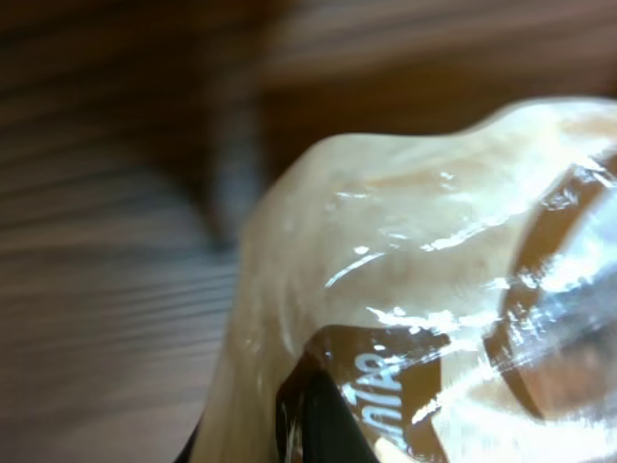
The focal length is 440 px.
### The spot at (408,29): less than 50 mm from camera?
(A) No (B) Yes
A

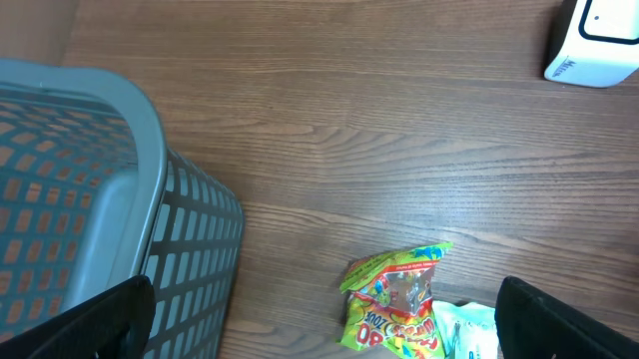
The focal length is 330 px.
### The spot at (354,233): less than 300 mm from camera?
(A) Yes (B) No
B

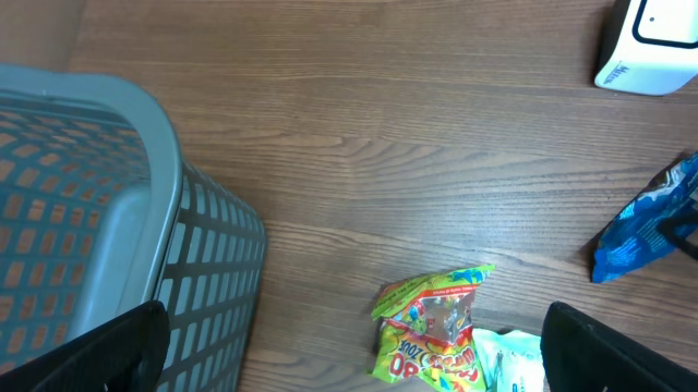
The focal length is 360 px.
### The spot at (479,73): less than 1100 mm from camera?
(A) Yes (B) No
A

